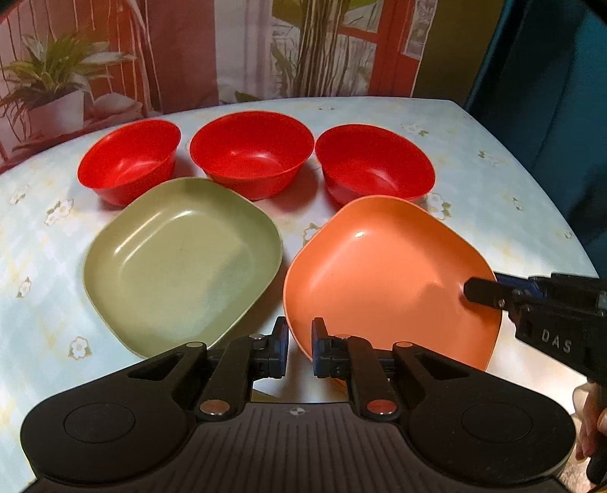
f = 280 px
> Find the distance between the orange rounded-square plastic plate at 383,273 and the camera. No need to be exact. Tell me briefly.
20 cm from the camera.
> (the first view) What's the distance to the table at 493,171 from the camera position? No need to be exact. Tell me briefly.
Roughly 33 cm from the viewpoint.
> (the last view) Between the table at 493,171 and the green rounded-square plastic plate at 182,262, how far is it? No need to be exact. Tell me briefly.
Best guess: 41 cm.
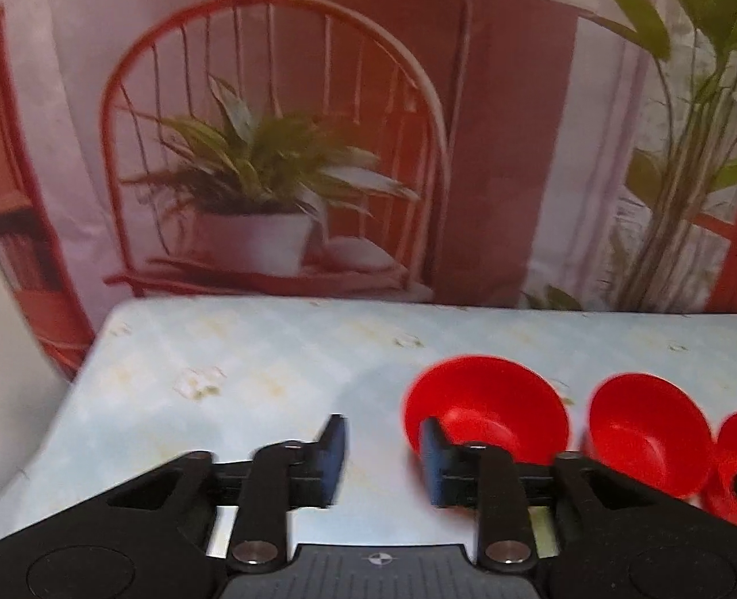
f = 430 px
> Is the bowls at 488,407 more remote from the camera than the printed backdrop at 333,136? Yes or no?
No.
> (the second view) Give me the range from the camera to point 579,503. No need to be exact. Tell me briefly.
7 cm or so.
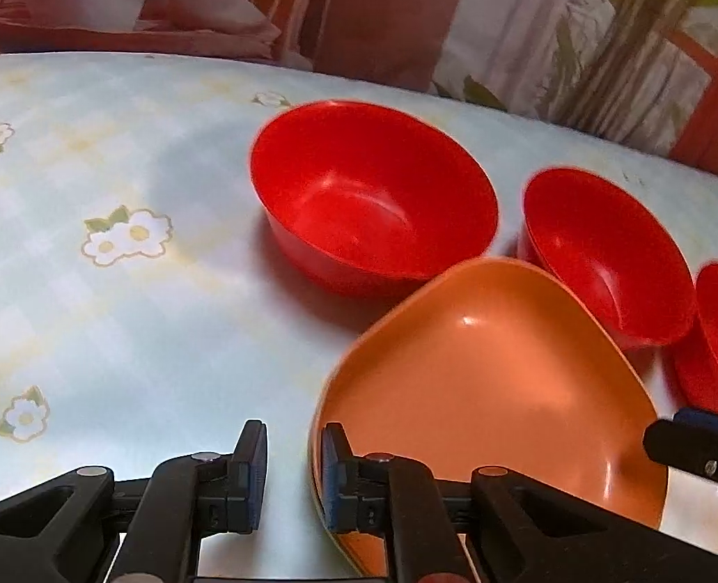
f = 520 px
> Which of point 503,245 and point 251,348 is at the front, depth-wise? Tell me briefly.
Closer: point 251,348
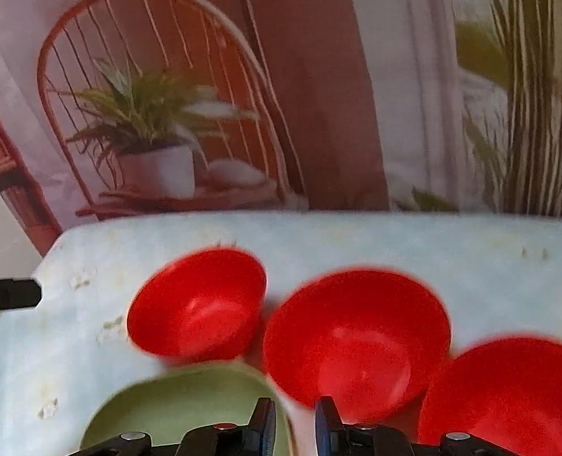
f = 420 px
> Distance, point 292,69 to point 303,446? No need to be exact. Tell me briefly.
About 38 cm, straight-line.
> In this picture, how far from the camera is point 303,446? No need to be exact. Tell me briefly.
Around 24 cm.
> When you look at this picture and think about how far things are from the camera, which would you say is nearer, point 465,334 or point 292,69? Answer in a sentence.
Point 465,334 is the nearer one.
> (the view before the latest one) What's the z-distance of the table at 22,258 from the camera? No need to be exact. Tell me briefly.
Roughly 20 cm.
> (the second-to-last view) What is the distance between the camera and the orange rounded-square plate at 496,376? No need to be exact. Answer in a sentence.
The orange rounded-square plate at 496,376 sits about 20 cm away.
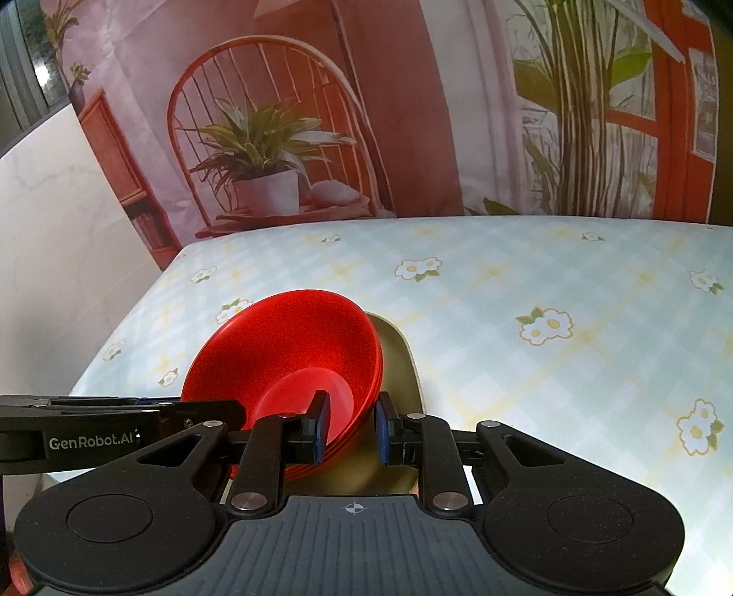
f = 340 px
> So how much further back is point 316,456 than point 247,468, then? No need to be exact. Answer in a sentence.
Point 316,456 is farther by 3 cm.
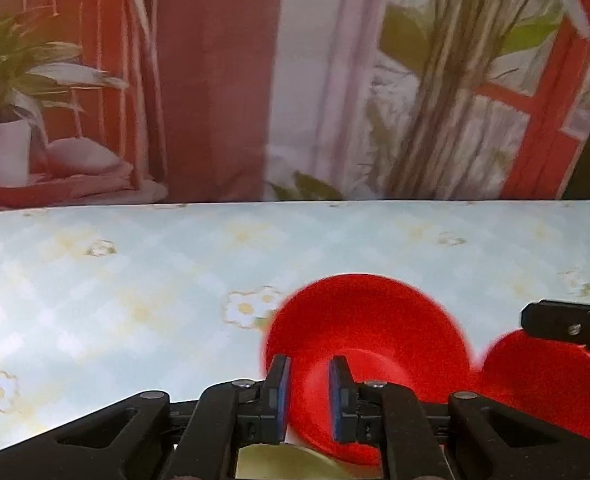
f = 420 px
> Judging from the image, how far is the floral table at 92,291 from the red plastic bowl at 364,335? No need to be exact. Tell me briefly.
Estimated: 19 cm.
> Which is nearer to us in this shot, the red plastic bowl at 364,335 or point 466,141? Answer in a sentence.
It's the red plastic bowl at 364,335.
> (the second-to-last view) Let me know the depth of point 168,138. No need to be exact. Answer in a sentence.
Its depth is about 55 cm.
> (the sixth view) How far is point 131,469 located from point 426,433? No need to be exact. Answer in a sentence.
My estimate is 6 cm.
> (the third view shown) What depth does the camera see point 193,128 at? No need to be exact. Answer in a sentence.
That's 28 cm.
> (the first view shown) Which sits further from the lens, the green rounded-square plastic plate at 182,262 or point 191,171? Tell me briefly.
Point 191,171, I'd say.
